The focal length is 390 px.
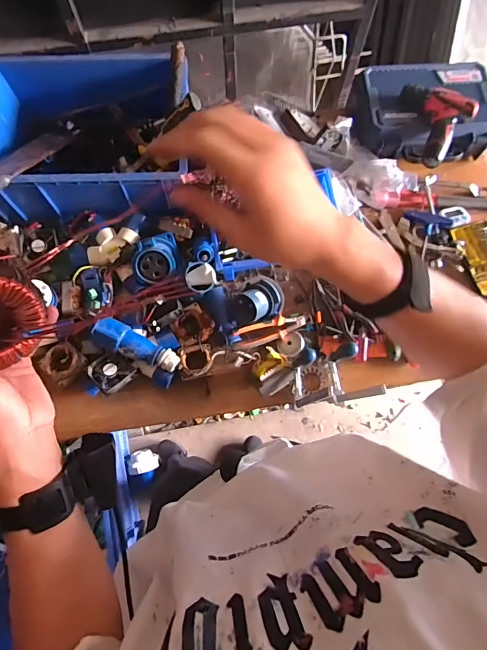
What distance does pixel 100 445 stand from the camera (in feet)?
1.17

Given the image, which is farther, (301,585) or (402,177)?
(402,177)

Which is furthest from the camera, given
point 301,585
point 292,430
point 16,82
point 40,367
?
point 292,430

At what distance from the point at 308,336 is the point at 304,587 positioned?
2.255 ft

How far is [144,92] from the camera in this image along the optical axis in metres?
1.05

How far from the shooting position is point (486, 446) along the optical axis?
0.32 m

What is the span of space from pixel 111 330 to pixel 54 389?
19.3 cm

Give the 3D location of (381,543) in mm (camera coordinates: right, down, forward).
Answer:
(100, 158, 281)

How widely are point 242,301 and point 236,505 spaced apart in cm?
50.2

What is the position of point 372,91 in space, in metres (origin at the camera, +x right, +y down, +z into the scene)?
(0.346, -0.626, 1.037)

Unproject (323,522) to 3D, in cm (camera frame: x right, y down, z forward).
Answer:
(6.8, 16.9, 33.1)

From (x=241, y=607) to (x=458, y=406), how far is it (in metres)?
0.25

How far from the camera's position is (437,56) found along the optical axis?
5.328 ft

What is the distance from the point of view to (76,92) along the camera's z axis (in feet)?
3.35

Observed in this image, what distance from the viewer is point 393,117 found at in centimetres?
102.1

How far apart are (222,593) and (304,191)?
0.983 feet

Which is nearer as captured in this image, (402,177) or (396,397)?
(402,177)

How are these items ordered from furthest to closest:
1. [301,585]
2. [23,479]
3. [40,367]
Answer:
[40,367] → [23,479] → [301,585]

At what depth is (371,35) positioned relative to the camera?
6.561 feet

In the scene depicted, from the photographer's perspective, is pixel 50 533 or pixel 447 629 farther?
pixel 50 533

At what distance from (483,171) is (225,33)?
31.00 inches

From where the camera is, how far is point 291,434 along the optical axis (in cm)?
156.6

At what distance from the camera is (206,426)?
62.44 inches
